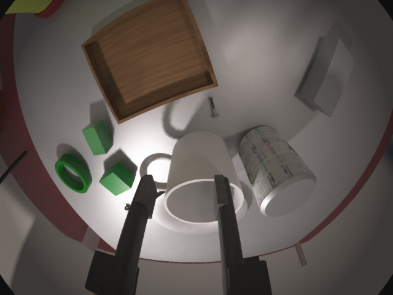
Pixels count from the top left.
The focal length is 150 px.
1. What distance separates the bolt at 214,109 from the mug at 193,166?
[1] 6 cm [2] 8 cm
[2]
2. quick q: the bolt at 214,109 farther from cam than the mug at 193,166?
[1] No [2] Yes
[2]
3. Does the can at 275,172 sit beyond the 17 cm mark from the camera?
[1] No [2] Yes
[1]
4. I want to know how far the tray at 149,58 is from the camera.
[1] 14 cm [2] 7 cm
[1]
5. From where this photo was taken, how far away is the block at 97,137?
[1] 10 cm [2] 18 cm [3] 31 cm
[2]
